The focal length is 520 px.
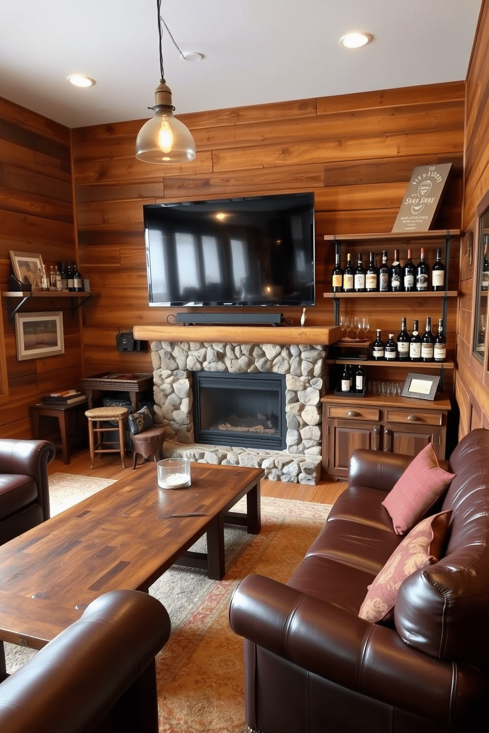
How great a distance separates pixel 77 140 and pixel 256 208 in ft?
6.49

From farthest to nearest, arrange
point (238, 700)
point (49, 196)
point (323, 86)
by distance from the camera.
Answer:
point (49, 196)
point (323, 86)
point (238, 700)

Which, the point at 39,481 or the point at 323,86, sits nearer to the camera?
the point at 39,481

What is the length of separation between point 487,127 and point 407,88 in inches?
66.6

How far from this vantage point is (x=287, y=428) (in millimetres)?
4270

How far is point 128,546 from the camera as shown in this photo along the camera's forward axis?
6.96 ft

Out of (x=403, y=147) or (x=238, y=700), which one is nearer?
(x=238, y=700)

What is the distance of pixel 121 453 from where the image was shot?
4.48 m

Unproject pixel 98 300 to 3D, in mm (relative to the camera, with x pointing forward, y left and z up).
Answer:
(5051, 1411, 638)

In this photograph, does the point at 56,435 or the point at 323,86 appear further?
the point at 56,435

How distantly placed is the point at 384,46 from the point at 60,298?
3.33m

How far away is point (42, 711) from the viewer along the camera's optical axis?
3.31 ft

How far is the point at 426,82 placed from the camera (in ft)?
12.6

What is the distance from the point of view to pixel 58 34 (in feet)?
10.2

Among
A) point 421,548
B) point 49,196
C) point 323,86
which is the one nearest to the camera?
point 421,548

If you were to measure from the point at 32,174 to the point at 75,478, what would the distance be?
260 cm

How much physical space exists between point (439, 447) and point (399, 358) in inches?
28.6

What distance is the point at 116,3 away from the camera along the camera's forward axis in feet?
9.12

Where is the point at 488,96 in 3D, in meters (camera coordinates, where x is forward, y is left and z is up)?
(2.51, -1.17, 1.30)

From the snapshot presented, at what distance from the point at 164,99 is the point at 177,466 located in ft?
5.82

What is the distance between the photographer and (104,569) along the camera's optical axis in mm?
1942

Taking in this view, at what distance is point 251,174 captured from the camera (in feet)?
14.5

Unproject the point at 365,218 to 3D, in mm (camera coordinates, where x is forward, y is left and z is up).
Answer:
(4176, -965, 1187)
